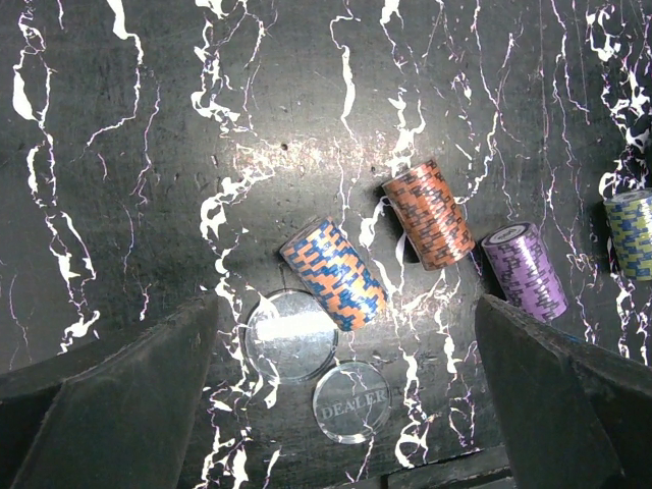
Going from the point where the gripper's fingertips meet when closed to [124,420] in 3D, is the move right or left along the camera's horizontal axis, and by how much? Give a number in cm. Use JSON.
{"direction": "left", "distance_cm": 4.7}

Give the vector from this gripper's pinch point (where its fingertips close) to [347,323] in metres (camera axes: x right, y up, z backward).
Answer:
(0.008, -0.031, -0.132)

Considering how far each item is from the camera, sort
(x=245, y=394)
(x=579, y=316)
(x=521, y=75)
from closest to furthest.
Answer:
(x=245, y=394)
(x=521, y=75)
(x=579, y=316)

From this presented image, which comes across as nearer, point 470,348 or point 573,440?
point 573,440

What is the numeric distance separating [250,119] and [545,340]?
24.5 cm

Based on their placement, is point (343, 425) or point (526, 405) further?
point (343, 425)

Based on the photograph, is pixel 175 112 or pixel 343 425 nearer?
pixel 175 112

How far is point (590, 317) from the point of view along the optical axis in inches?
14.25

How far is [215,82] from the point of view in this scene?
0.288 m

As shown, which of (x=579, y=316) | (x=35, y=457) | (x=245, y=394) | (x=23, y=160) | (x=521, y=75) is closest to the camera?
(x=35, y=457)

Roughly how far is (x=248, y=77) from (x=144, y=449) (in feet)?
0.811

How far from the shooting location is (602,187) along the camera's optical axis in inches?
14.07

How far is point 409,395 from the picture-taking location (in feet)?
1.082

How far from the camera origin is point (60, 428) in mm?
71

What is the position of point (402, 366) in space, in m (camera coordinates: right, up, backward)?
(0.058, -0.091, -0.327)

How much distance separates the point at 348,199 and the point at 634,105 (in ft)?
0.875

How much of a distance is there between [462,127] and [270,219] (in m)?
0.159

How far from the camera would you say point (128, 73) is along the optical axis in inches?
10.89

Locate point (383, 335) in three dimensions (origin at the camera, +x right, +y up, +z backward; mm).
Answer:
(43, -67, -323)

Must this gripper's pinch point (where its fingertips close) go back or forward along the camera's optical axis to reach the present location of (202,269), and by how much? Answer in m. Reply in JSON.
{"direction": "forward", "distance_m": 0.144}

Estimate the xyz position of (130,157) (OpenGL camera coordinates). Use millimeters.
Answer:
(-120, 54, -280)

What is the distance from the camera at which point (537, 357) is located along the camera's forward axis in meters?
0.097

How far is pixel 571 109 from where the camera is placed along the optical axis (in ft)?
1.136

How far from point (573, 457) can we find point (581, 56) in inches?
14.36

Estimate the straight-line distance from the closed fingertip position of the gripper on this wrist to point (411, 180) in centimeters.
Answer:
15.4

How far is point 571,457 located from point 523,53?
13.12 inches

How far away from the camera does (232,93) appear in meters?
0.290
